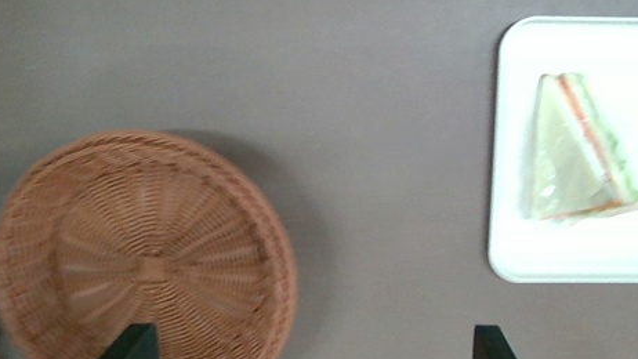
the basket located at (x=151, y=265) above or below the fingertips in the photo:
above
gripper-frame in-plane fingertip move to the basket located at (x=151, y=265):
left 0.198 m, down 0.116 m
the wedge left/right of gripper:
right
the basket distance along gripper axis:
0.365 m
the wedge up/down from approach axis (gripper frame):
up 0.008 m
